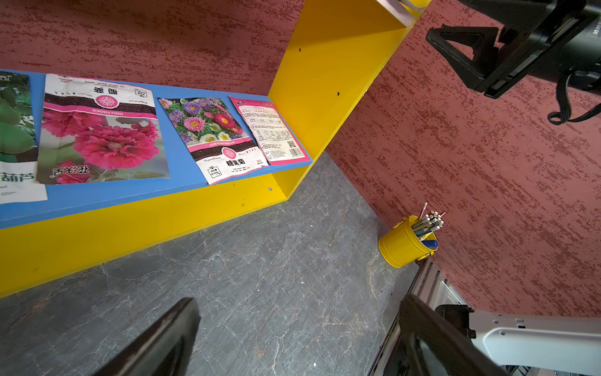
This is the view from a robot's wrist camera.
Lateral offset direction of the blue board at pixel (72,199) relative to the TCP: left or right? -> left
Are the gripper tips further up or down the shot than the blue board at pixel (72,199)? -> down
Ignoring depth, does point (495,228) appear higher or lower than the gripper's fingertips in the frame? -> higher
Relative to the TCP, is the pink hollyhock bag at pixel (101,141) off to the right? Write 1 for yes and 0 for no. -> 0
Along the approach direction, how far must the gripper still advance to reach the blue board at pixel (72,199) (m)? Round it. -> 0.12 m
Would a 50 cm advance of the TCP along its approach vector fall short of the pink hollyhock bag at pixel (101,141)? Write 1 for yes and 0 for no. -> 0
